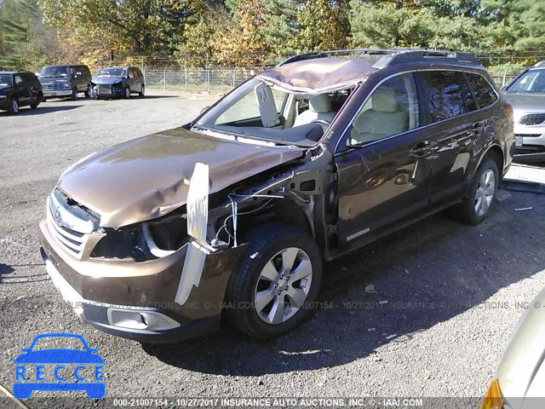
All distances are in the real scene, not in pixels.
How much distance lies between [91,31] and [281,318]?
129 ft

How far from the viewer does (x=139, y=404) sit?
2658 mm

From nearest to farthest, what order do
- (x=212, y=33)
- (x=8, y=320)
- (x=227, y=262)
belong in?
1. (x=227, y=262)
2. (x=8, y=320)
3. (x=212, y=33)

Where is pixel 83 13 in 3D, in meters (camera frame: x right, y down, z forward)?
(-14.16, -14.35, 35.19)

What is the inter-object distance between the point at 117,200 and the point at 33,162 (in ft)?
22.4

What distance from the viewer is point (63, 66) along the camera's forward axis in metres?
24.5

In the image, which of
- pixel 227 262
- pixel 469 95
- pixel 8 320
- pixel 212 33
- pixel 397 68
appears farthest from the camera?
pixel 212 33

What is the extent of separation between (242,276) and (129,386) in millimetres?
928

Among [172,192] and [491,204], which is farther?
[491,204]

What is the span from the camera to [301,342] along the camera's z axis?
10.5 ft

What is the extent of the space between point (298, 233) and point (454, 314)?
4.65ft

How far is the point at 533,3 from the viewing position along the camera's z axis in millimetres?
20734

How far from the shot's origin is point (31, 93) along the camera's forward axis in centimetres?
1927

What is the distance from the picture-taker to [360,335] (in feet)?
10.8

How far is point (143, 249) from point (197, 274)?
36 centimetres

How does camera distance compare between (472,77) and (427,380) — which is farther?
(472,77)

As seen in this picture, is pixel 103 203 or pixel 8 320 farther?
pixel 8 320

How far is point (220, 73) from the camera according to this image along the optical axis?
87.8 feet

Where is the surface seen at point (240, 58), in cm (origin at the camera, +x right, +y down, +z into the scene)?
(-223, -1018, 3269)

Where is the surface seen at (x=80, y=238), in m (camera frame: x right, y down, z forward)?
(-1.20, 0.21, 2.92)

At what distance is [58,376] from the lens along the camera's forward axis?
2881 millimetres

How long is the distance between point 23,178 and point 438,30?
21289 mm

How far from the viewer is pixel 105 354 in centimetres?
307
